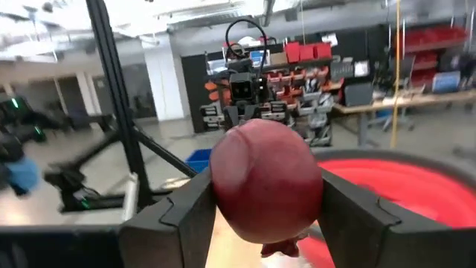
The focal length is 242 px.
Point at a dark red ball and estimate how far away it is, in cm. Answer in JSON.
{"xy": [265, 181], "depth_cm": 7.9}
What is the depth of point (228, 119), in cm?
49.8
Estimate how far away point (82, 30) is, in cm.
468.3
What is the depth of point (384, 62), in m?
4.515
